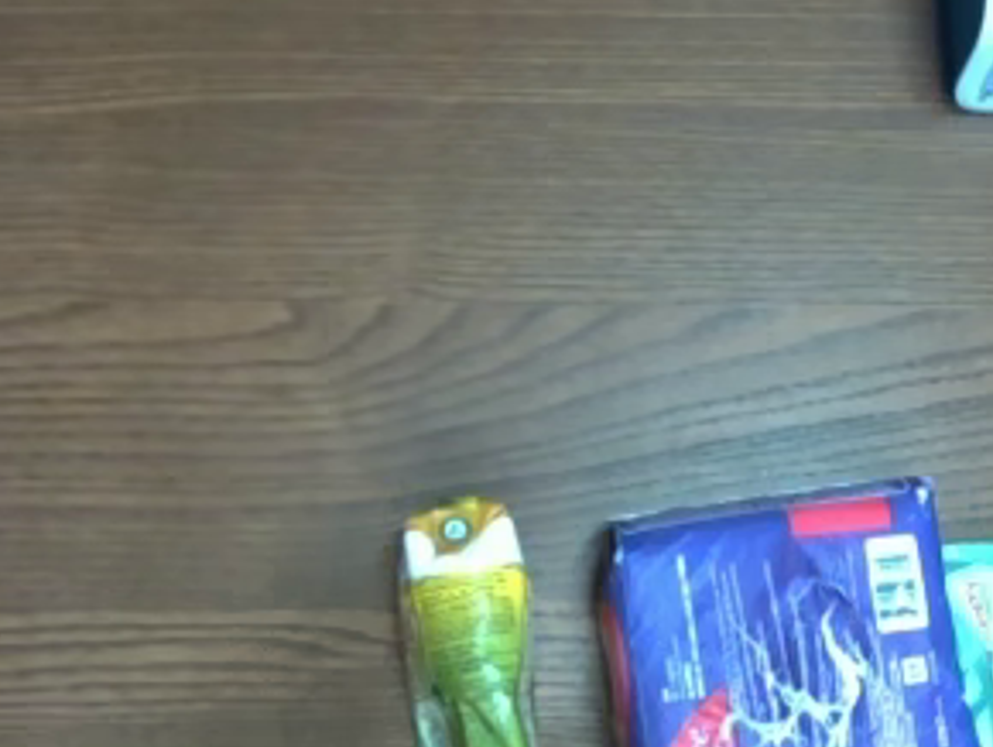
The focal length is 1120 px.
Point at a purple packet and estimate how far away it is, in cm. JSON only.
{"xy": [789, 714], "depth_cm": 37.7}
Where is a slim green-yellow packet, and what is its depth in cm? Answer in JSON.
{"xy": [463, 577], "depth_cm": 37.8}
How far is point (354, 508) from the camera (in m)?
0.43
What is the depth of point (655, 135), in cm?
47.7
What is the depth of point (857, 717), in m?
0.38
